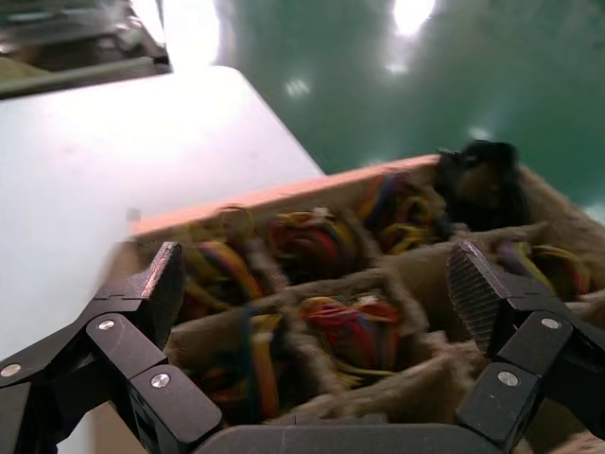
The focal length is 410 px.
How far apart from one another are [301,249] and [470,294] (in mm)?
164

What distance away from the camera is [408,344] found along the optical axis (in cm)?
31.1

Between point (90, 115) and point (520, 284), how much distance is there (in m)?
0.710

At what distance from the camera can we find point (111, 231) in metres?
0.513

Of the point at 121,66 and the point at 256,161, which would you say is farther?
the point at 121,66

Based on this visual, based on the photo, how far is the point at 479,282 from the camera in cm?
12.5

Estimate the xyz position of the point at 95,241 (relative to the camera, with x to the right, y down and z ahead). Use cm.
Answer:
(-25.8, 1.8, 50.1)

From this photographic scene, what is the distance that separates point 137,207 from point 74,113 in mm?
252

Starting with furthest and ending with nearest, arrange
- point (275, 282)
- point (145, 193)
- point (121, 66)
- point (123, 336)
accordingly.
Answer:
point (121, 66), point (145, 193), point (275, 282), point (123, 336)

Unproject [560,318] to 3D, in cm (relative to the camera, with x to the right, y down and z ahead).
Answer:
(6.3, 2.2, 10.2)

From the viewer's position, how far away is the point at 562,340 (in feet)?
0.309

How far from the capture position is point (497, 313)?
4.49 inches

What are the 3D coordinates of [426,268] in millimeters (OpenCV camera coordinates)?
(110, 37, 370)

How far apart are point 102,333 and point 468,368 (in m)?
0.268

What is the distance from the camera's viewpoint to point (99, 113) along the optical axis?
0.668 meters

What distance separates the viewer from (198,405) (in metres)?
0.074

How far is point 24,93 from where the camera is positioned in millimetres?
905

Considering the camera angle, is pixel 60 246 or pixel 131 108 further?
pixel 131 108

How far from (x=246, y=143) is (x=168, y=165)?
4.95 inches

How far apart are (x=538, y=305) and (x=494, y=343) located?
0.017 meters

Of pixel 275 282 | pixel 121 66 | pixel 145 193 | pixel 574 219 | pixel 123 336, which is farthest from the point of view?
pixel 121 66

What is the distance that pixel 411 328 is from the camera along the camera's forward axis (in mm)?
311
